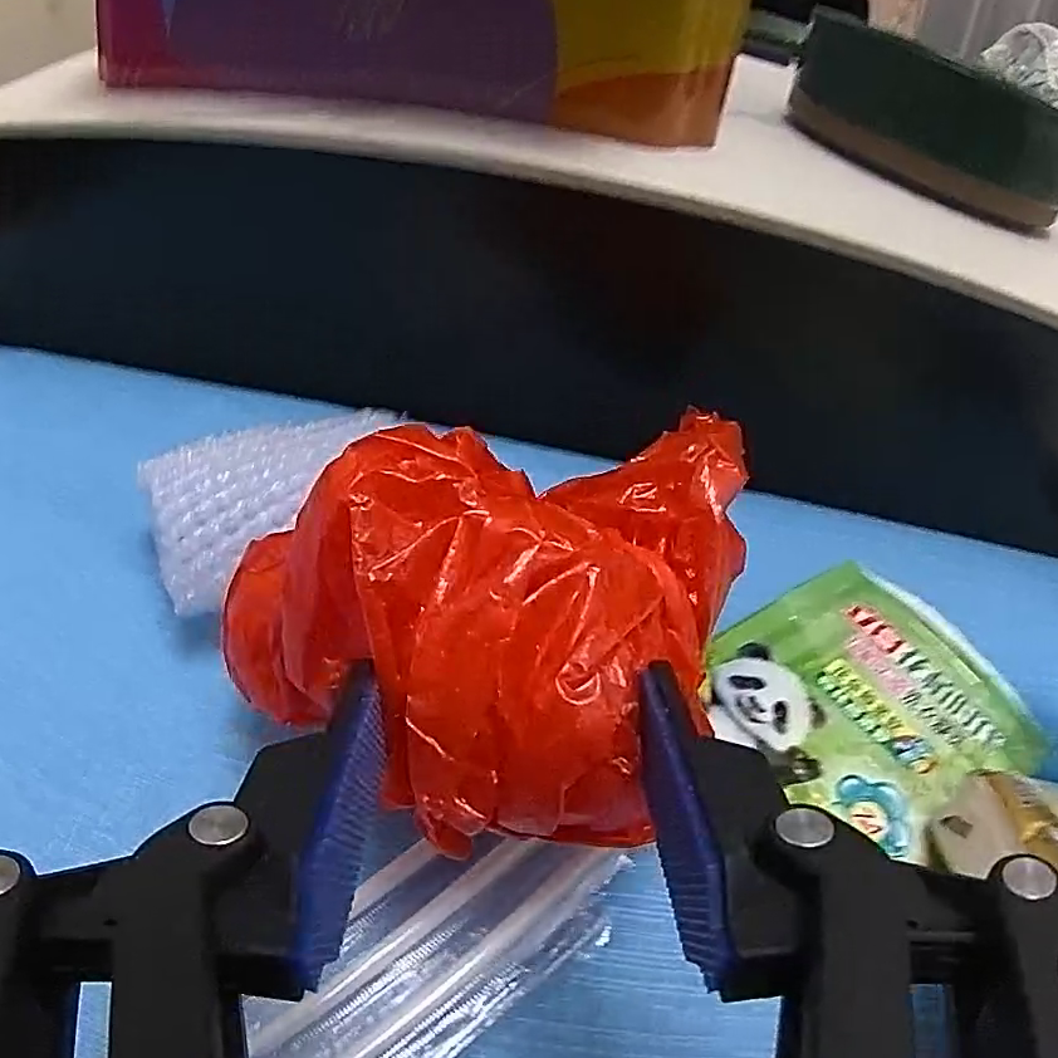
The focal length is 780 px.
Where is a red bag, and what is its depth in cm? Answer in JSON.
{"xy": [504, 611], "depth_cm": 11.1}
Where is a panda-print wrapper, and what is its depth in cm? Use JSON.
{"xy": [867, 701], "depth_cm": 19.7}
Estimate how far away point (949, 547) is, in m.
0.258
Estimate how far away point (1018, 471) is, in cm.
24.1
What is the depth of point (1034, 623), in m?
0.235
